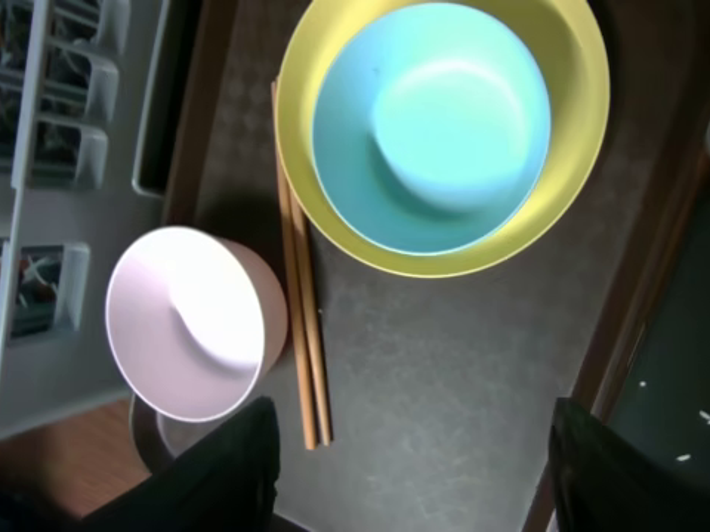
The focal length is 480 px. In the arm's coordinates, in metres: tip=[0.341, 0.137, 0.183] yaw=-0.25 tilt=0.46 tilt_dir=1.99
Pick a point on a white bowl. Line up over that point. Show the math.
White bowl: pixel (197, 309)
Where the gripper would land: (506, 302)
Gap right in the image ≈ -0.212 m
Gap up in the image ≈ -0.016 m
Image right, in the arm's axes = (cos(yaw), sin(yaw)) = (cos(-0.25), sin(-0.25)) = (0.969, -0.247)
Image up, in the arm's axes = (-sin(yaw), cos(yaw)) = (0.247, 0.969)
Move = gap right × image right + gap up × image up = -0.212 × (0.969, -0.247) + (-0.016) × (0.247, 0.969) = (-0.209, 0.037) m
Target = tip + move = (0.341, 0.137) + (-0.209, 0.037) = (0.132, 0.174) m
Distance to move = √((-0.209)² + 0.037²) = 0.212 m
Lined up before the move (within 0.02 m)? 0.212 ≥ 0.02, so no
